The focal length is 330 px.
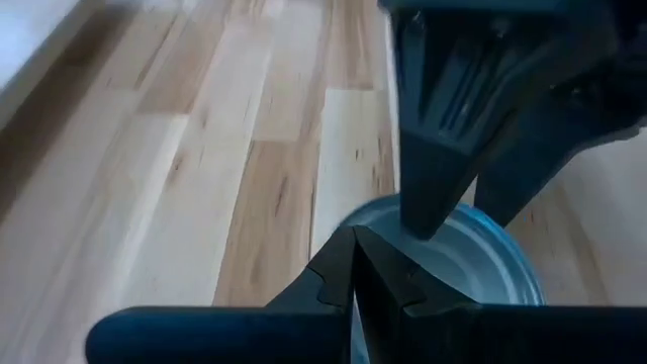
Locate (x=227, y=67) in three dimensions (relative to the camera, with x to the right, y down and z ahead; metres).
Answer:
(-0.072, -0.087, 0.240)

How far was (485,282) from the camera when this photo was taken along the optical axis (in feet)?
0.40

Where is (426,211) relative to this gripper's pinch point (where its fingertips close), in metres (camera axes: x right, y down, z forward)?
(0.024, -0.010, 0.003)

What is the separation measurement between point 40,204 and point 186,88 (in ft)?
0.36

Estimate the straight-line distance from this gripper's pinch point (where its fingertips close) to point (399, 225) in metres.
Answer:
0.03

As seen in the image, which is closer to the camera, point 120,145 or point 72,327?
point 72,327

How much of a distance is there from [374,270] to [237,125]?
6.35 inches

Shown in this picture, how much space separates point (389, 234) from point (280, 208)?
7.1 centimetres

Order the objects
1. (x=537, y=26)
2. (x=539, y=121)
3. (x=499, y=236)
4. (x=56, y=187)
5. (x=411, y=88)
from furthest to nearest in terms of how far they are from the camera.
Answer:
(x=56, y=187)
(x=539, y=121)
(x=499, y=236)
(x=411, y=88)
(x=537, y=26)

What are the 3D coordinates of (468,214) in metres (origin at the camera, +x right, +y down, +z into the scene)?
(0.057, 0.012, 0.129)

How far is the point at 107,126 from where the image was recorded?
0.687 ft

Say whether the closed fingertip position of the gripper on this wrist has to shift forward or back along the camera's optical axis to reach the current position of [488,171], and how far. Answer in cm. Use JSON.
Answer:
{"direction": "forward", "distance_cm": 5.2}

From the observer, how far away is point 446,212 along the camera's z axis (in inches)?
4.36

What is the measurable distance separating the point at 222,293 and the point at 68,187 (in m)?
0.11

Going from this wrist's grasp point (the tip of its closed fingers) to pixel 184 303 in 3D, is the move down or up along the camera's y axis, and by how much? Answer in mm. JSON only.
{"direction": "down", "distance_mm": 36}

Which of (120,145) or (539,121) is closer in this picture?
(539,121)

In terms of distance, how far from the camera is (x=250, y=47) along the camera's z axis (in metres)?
0.25

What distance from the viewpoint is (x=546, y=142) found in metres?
0.15

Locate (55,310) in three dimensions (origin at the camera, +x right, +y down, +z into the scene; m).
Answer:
(-0.124, 0.058, 0.149)

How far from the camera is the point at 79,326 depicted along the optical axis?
5.72 inches

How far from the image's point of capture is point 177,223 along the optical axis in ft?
0.57

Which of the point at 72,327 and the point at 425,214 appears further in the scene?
the point at 72,327

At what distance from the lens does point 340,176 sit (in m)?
0.19

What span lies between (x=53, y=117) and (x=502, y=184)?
274 millimetres

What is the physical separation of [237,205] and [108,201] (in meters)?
0.07

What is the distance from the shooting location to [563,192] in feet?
0.60

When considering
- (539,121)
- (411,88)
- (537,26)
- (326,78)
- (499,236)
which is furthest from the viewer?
(326,78)
